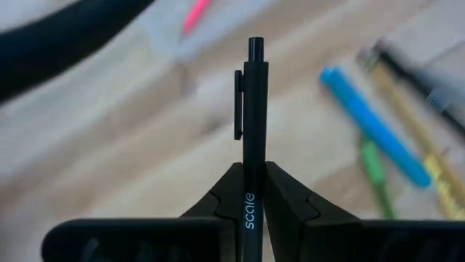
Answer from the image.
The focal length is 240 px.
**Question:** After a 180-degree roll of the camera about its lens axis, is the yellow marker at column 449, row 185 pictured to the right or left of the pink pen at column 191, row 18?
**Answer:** Left.

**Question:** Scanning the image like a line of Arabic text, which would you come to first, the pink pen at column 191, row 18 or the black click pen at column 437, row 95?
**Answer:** The black click pen.

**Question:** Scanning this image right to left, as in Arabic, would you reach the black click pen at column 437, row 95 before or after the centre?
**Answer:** Before.

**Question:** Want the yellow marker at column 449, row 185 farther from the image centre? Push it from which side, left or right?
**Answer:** Left.

